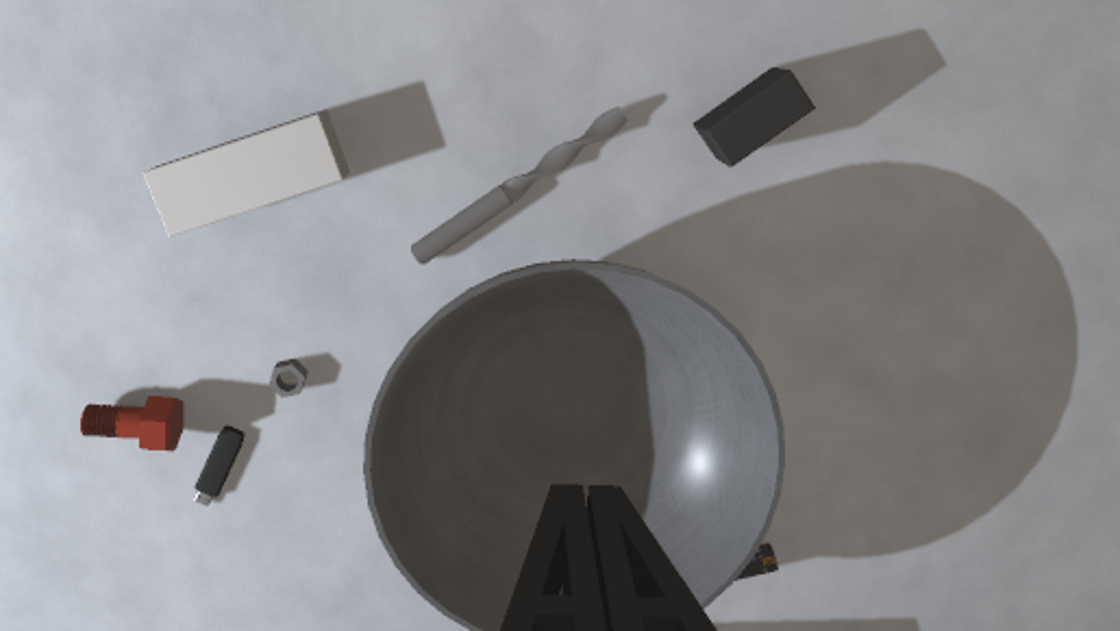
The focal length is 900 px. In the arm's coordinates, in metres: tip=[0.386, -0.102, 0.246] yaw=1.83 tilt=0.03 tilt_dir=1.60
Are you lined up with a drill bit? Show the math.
Drill bit: pixel (514, 190)
Where the gripper would land: (515, 167)
Error right in the image ≈ -0.001 m
Error up in the image ≈ -0.009 m
Image right, in the arm's axes = (cos(yaw), sin(yaw)) = (cos(1.83), sin(1.83)) = (-0.256, 0.967)
Image up, in the arm's axes = (-sin(yaw), cos(yaw)) = (-0.967, -0.256)
Move = error right · image right + error up · image up = -0.001 · (-0.256, 0.967) + (-0.009) · (-0.967, -0.256) = (0.009, 0.001) m
New position = tip + move = (0.386, -0.102) + (0.009, 0.001) = (0.395, -0.101) m
Distance to move = √(0.009² + 0.001²) = 0.009 m
Lined up (within 0.02 m)? 0.009 < 0.02, so yes
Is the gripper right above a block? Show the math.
Block: pixel (753, 116)
Where the gripper would land: (515, 167)
Error right in the image ≈ 0.106 m
Error up in the image ≈ 0.030 m
Image right, in the arm's axes = (cos(yaw), sin(yaw)) = (cos(1.83), sin(1.83)) = (-0.256, 0.967)
Image up, in the arm's axes = (-sin(yaw), cos(yaw)) = (-0.967, -0.256)
Move = error right · image right + error up · image up = 0.106 · (-0.256, 0.967) + 0.030 · (-0.967, -0.256) = (-0.056, 0.095) m
New position = tip + move = (0.386, -0.102) + (-0.056, 0.095) = (0.330, -0.007) m
Distance to move = √((-0.056)² + 0.095²) = 0.110 m
Lined up (within 0.02 m)? 0.110 ≥ 0.02, so no
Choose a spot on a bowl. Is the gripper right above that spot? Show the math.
Bowl: pixel (570, 418)
Where the gripper would land: (515, 167)
Error right in the image ≈ 0.030 m
Error up in the image ≈ -0.129 m
Image right, in the arm's axes = (cos(yaw), sin(yaw)) = (cos(1.83), sin(1.83)) = (-0.256, 0.967)
Image up, in the arm's axes = (-sin(yaw), cos(yaw)) = (-0.967, -0.256)
Move = error right · image right + error up · image up = 0.030 · (-0.256, 0.967) + (-0.129) · (-0.967, -0.256) = (0.117, 0.062) m
New position = tip + move = (0.386, -0.102) + (0.117, 0.062) = (0.503, -0.040) m
Distance to move = √(0.117² + 0.062²) = 0.132 m
Lined up (within 0.02 m)? 0.132 ≥ 0.02, so no
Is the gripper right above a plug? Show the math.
Plug: pixel (218, 464)
Where the gripper would land: (515, 167)
Error right in the image ≈ -0.149 m
Error up in the image ≈ -0.154 m
Image right, in the arm's axes = (cos(yaw), sin(yaw)) = (cos(1.83), sin(1.83)) = (-0.256, 0.967)
Image up, in the arm's axes = (-sin(yaw), cos(yaw)) = (-0.967, -0.256)
Move = error right · image right + error up · image up = -0.149 · (-0.256, 0.967) + (-0.154) · (-0.967, -0.256) = (0.187, -0.105) m
New position = tip + move = (0.386, -0.102) + (0.187, -0.105) = (0.573, -0.207) m
Distance to move = √(0.187² + (-0.105)²) = 0.214 m
Lined up (within 0.02 m)? 0.214 ≥ 0.02, so no
